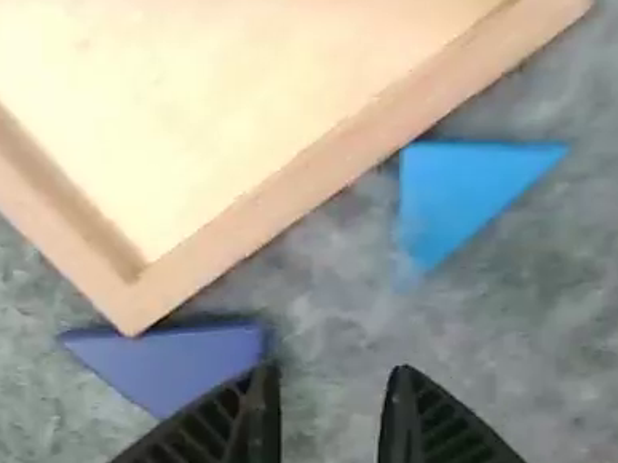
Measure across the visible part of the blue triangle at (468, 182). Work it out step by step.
True size ~ 2.1 cm
Opposite edges: (434, 140), (495, 216)
Size in the image = sqrt((495 - 434)**2 + (216 - 140)**2) = 97 px
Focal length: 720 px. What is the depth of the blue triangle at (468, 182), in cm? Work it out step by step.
Distance from the camera = focal length * true size / size in the image = 720 * 2.1 / 97 = 15.6 cm
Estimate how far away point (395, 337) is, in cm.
18.0
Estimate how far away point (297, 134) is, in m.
0.156
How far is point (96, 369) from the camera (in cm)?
17.4
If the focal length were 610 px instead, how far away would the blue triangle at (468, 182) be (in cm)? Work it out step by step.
Distance from the camera = focal length * true size / size in the image = 610 * 2.1 / 97 = 13.2 cm
